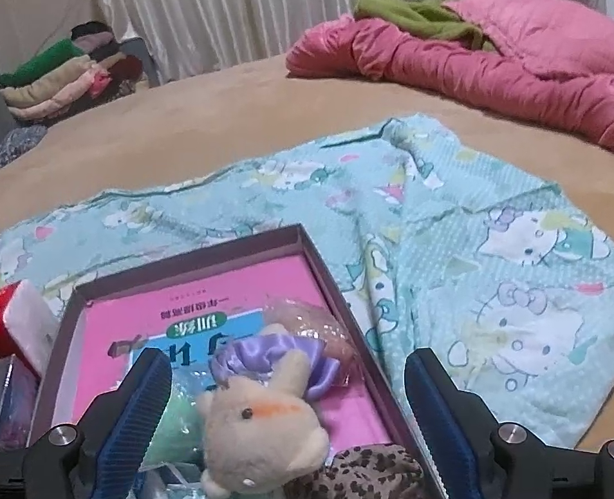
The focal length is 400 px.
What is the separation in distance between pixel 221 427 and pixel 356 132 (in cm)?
54.6

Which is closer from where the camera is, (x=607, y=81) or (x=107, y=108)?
(x=607, y=81)

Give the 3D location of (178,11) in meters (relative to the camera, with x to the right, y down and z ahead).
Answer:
(-0.875, -1.649, 2.297)

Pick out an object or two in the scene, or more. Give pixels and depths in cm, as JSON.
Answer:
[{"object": "cream plush bunny", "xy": [263, 436], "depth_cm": 14.3}, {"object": "cartoon-print blanket", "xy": [523, 297], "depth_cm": 26.7}, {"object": "pink quilt", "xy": [587, 98], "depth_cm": 45.3}]

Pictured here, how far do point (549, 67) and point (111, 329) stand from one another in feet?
2.364

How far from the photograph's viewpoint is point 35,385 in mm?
226

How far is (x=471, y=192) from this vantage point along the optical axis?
15.45 inches

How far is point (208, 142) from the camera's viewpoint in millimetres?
726

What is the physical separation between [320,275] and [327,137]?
14.02 inches

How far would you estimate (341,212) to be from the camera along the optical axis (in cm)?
42.5

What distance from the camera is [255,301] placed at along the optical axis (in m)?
0.321

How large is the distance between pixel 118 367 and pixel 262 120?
2.037ft

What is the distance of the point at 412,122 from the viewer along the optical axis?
0.601 meters

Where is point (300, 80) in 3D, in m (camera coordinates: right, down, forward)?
(-0.017, -0.489, 1.077)

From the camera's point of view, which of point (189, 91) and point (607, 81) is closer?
point (607, 81)

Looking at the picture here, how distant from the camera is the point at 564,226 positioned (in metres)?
0.319

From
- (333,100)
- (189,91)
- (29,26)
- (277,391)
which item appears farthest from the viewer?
(29,26)

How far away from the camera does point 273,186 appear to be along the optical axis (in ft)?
1.671
